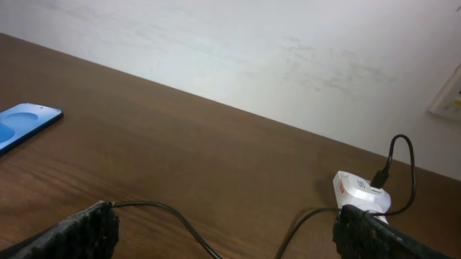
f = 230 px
Q1. How far are the gripper fingertips from the phone? Tell me briefly.
A1. From the end effector fingertips to the phone it is 43.6 centimeters.

